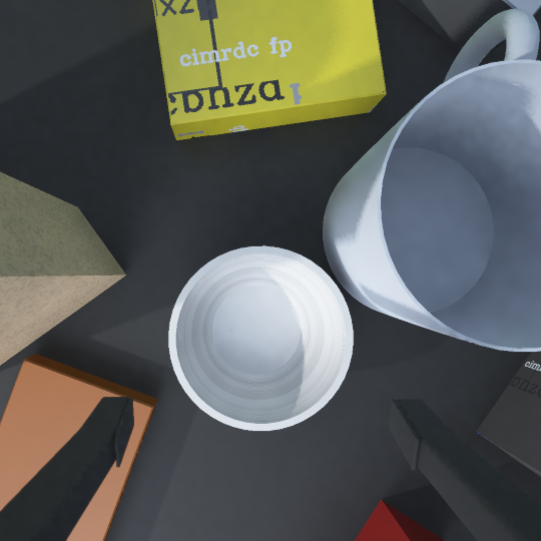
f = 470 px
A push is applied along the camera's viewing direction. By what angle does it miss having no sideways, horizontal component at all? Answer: Approximately 6 deg.
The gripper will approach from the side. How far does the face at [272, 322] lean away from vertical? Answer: Approximately 90 deg.
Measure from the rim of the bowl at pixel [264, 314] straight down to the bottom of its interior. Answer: Approximately 1.2 in.
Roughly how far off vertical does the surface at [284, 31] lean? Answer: Approximately 90 deg.
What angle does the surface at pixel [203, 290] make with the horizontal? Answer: Approximately 64 deg.
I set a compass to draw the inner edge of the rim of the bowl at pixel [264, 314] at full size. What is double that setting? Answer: Approximately 3.0 in.
